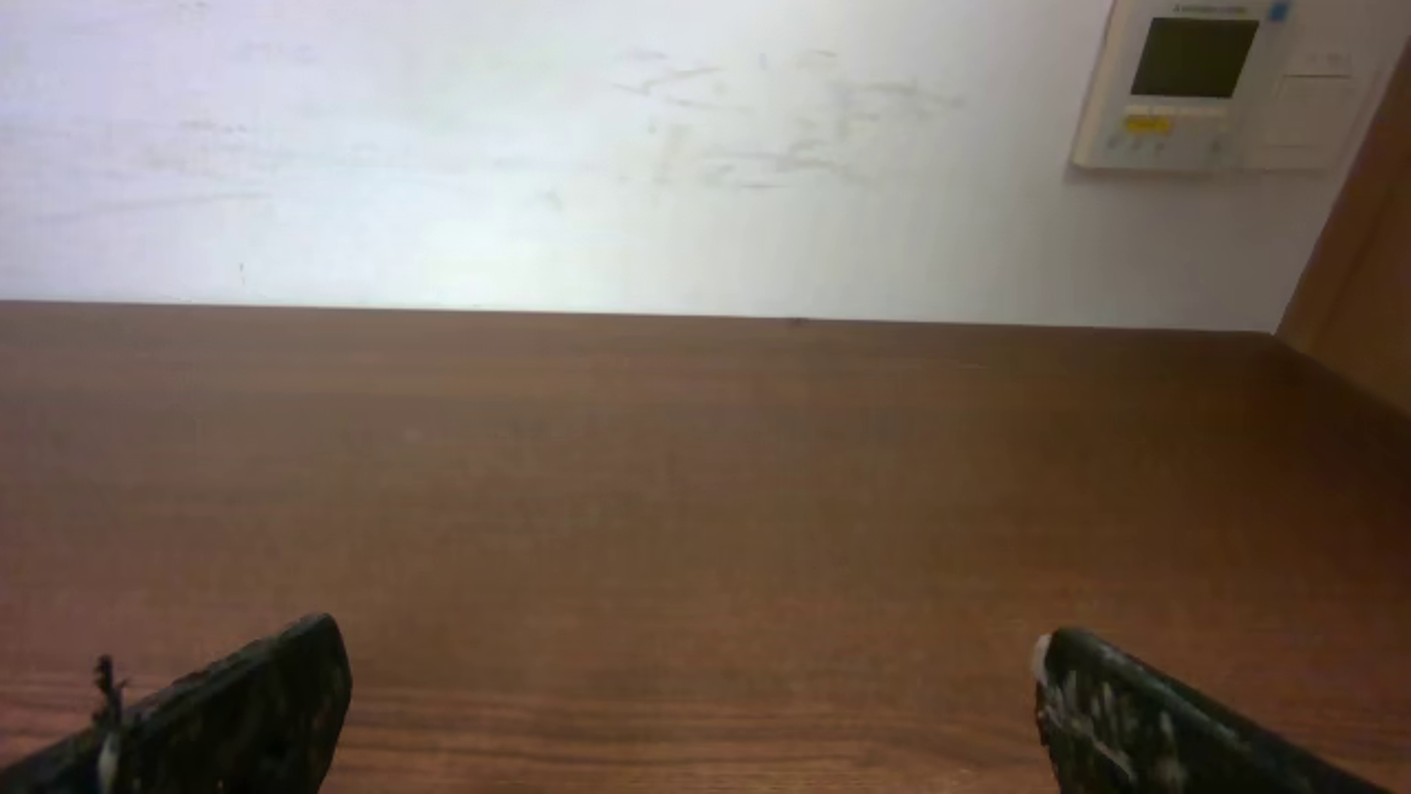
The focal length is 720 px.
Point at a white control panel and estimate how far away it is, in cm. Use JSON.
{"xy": [1224, 80], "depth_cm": 53.8}
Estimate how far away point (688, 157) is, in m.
0.57
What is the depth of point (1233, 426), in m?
0.50
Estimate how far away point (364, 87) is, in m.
0.54
